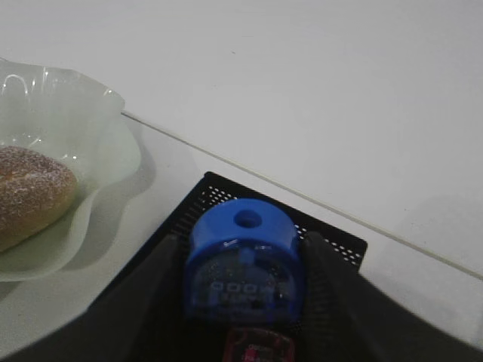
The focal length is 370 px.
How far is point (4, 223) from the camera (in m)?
0.215
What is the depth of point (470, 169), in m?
0.326
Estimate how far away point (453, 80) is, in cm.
42.8
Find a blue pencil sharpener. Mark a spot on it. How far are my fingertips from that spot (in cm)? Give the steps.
Where the fingertips would meet: at (239, 244), depth: about 12.1 cm
Blue pencil sharpener: at (244, 269), depth: about 10.0 cm
Forward = object depth - fingertip depth = 10.0 - 12.1 = -2.1 cm
Right of the fingertips: about 0.2 cm
Down from the fingertips: about 0.2 cm
Distance = sqrt(forward^2 + right^2 + down^2) = sqrt((-2.1)^2 + 0.2^2 + 0.2^2) = 2.1 cm
